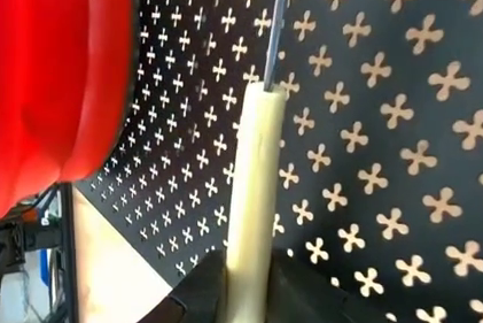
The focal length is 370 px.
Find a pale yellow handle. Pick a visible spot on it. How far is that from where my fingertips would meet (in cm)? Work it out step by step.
Where the fingertips would meet: at (241, 264), depth ≈ 10.9 cm
Pale yellow handle: at (262, 120), depth ≈ 8.9 cm
Ahead = object depth − fingertip depth = 8.9 − 10.9 = -2.0 cm
Right of the fingertips ≈ 0.3 cm
Down from the fingertips ≈ -3.8 cm
Distance = √(ahead² + right² + down²) = √((-2.0)² + 0.3² + (-3.8)²) = 4.3 cm
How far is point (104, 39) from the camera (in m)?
0.141
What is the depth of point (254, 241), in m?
0.091
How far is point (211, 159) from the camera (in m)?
0.135
